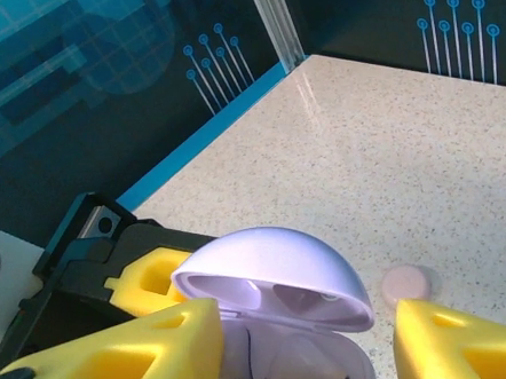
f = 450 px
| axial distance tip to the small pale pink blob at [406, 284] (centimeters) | 27.5 |
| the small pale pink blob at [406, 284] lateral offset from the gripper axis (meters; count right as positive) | 0.104 |
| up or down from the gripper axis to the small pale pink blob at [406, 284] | down |
